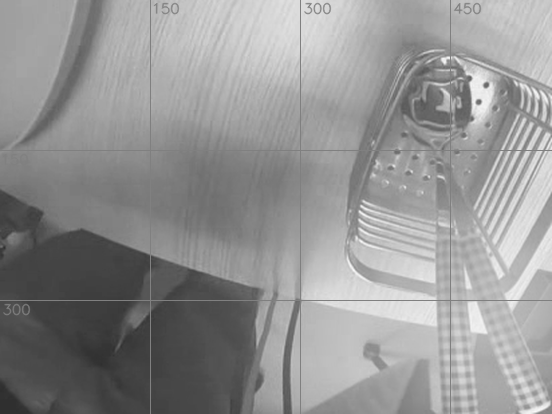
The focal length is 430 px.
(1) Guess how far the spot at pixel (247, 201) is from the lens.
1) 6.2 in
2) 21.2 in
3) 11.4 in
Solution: 3
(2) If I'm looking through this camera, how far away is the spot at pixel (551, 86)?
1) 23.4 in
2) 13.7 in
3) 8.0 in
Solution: 3
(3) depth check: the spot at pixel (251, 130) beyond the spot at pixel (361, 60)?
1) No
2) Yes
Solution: 2
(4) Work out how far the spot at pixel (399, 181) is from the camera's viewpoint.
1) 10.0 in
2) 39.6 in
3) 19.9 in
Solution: 1
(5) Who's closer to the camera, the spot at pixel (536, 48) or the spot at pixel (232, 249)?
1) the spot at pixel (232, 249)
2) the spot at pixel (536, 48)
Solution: 2
